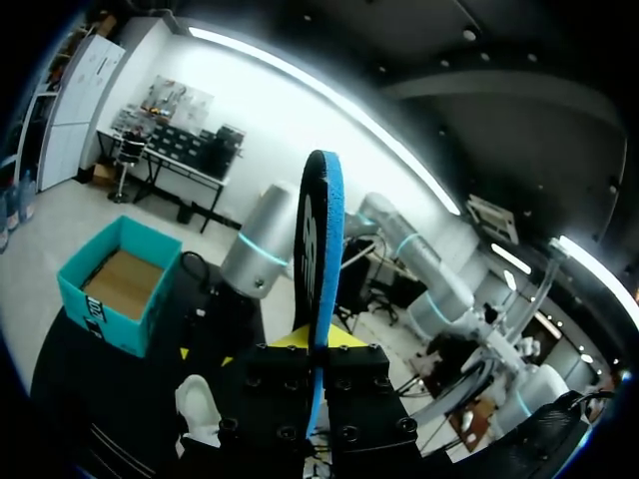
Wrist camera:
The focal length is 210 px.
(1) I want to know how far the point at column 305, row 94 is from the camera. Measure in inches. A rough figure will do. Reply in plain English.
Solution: In camera coordinates, the point at column 305, row 94 has a depth of 100 inches.
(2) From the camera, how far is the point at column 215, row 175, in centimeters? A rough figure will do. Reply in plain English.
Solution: The z-distance from the camera to the point at column 215, row 175 is 231 centimeters.
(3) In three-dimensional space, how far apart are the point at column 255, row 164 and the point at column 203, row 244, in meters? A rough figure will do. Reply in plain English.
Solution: The real-world distance between the point at column 255, row 164 and the point at column 203, row 244 is approximately 1.35 meters.
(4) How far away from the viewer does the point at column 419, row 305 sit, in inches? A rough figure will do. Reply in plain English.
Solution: In this image, the depth of the point at column 419, row 305 is roughly 20 inches.
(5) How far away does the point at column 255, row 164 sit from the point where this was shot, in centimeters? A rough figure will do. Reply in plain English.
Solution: From where the picture was taken, the point at column 255, row 164 is about 279 centimeters away.
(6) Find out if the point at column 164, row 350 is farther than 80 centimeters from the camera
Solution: no
